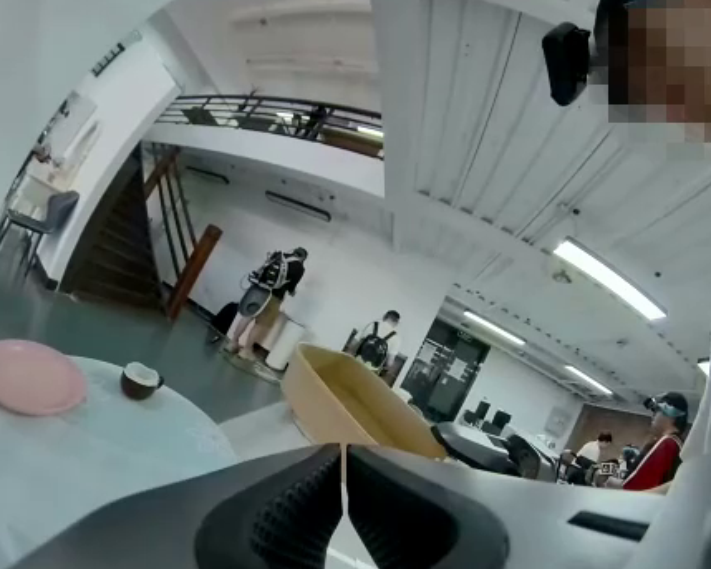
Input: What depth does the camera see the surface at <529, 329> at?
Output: around 4.02 m
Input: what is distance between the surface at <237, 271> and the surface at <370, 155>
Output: around 2.82 m
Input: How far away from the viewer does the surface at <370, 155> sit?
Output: around 3.04 m
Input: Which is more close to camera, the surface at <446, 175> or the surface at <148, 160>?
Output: the surface at <446, 175>
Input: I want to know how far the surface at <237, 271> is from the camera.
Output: around 4.12 m
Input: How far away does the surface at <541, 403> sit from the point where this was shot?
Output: around 4.71 m
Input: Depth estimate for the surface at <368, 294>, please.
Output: around 3.73 m
